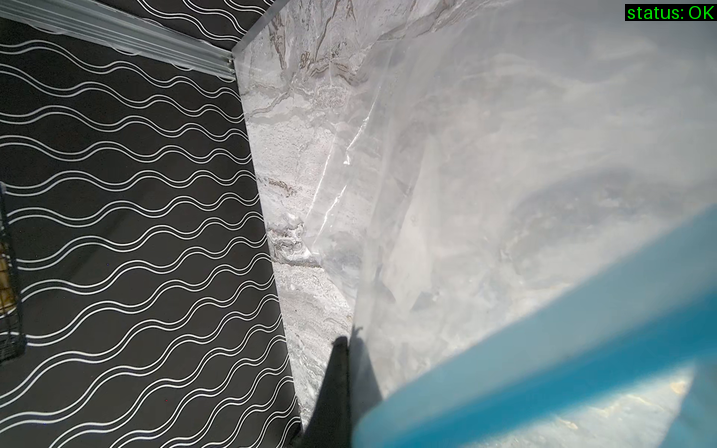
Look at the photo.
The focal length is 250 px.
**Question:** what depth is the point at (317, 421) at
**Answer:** 6.0 cm.

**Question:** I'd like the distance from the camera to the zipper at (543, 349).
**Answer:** It's roughly 22.6 cm from the lens.

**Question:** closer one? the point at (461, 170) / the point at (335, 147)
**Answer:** Going with the point at (461, 170).

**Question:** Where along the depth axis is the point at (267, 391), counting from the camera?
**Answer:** Roughly 48.8 cm from the viewpoint.

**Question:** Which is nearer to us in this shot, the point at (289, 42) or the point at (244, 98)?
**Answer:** The point at (289, 42) is closer.

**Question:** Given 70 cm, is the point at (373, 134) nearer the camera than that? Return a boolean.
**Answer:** True

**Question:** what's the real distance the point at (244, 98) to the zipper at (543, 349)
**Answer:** approx 52.6 cm

